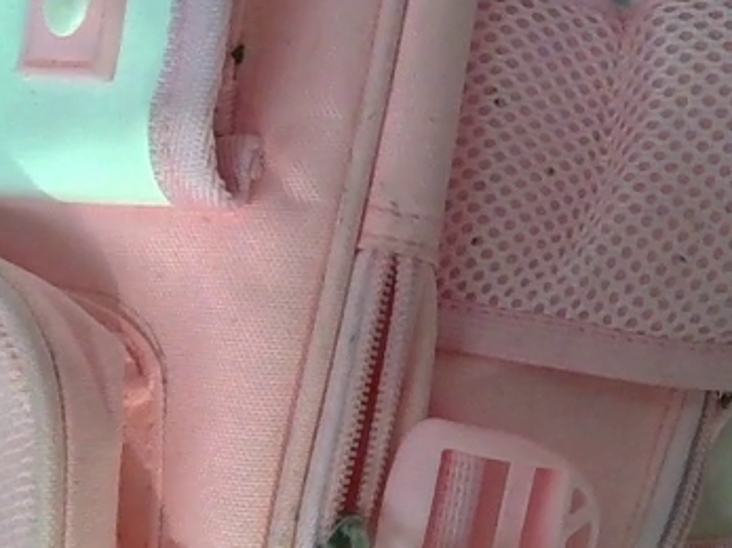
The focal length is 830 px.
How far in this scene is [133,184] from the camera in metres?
0.147

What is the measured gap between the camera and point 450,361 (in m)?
0.143

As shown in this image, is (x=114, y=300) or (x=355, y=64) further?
(x=114, y=300)

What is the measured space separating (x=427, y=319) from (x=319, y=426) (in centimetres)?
2.5

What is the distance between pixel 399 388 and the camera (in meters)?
0.139

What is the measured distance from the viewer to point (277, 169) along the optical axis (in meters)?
0.143

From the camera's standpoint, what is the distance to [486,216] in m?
0.138

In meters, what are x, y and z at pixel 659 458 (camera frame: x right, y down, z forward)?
(0.050, 0.032, 0.137)

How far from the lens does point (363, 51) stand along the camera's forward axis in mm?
138

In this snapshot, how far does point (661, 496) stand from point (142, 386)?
96mm

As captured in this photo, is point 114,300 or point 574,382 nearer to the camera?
point 574,382

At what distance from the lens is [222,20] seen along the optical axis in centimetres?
13.9

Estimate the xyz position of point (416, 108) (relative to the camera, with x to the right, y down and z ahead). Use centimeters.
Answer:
(0.8, -2.7, 13.5)

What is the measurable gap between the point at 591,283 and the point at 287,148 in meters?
0.056

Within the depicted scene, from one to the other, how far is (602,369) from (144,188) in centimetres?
8.3

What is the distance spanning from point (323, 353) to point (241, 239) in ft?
0.081

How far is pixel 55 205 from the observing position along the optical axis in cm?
16.4

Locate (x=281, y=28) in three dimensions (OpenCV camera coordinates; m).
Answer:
(-0.014, -0.041, 0.144)

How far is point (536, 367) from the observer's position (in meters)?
0.140

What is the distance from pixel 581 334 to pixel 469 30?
0.053m

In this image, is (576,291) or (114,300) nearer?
(576,291)
